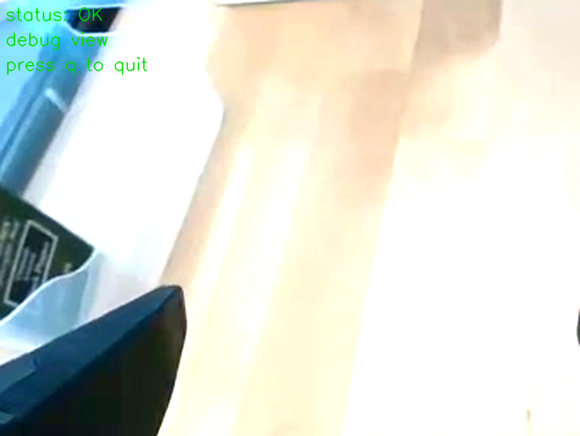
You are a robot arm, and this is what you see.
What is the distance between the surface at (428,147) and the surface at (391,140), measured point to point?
Straight line: 20 millimeters.

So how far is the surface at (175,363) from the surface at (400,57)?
Around 267 millimeters, point to point.

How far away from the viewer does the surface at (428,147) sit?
The depth is 288 millimeters.

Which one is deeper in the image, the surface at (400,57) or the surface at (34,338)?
The surface at (400,57), by depth.

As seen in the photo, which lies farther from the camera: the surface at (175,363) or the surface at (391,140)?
Farther: the surface at (391,140)

